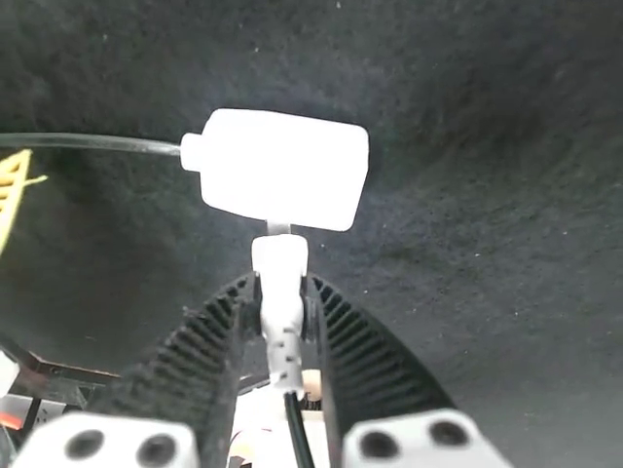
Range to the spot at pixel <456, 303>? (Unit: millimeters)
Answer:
Approx. 195 mm.
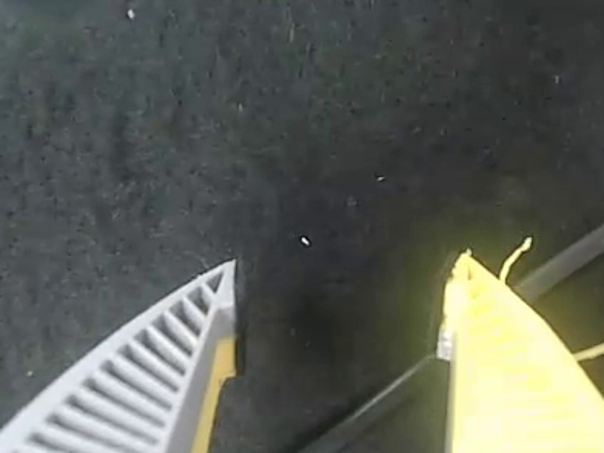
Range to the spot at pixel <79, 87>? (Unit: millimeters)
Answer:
Approx. 138 mm.
